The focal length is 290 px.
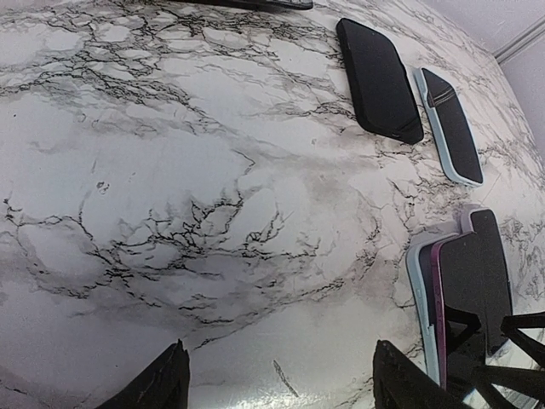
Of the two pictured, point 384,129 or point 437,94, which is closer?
point 384,129

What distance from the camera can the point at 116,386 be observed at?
113 millimetres

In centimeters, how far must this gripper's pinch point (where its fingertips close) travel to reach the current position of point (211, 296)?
6.6

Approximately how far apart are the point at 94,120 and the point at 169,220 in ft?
0.269

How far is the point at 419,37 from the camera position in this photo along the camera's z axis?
0.356 metres

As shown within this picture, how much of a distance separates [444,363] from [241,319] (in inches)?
6.25

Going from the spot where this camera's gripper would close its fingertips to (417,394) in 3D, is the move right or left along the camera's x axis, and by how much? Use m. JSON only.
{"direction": "right", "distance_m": 0.035}

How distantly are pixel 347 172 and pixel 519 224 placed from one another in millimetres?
319

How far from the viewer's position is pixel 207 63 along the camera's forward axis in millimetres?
191

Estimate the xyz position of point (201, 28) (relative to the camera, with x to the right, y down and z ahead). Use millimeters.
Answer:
(-63, -150, 200)

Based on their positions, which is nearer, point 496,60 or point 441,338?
point 441,338

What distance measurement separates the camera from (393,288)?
0.193 meters

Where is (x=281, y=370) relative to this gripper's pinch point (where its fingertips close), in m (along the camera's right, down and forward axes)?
(0.001, 0.039, 0.055)

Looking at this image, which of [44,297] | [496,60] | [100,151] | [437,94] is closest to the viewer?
[44,297]

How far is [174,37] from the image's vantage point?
0.616 feet

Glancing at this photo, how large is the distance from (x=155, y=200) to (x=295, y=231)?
0.279 feet

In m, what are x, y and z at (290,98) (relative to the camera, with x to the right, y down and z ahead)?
(0.010, -0.085, 0.209)

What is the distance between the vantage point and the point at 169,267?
144 millimetres

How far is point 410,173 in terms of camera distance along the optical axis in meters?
0.236

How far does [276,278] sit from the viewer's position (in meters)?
0.164

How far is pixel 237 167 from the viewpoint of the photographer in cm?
17.6

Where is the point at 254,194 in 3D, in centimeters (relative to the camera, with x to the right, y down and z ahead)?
(-1.4, -0.9, 17.4)

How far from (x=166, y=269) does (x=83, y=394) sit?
0.086 metres

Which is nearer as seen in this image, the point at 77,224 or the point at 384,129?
the point at 77,224

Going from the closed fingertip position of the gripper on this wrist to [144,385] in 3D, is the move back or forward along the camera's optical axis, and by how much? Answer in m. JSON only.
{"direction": "back", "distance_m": 0.029}

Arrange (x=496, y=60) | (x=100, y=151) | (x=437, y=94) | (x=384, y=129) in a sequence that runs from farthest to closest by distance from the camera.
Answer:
1. (x=496, y=60)
2. (x=437, y=94)
3. (x=384, y=129)
4. (x=100, y=151)

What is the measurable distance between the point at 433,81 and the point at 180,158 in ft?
0.989
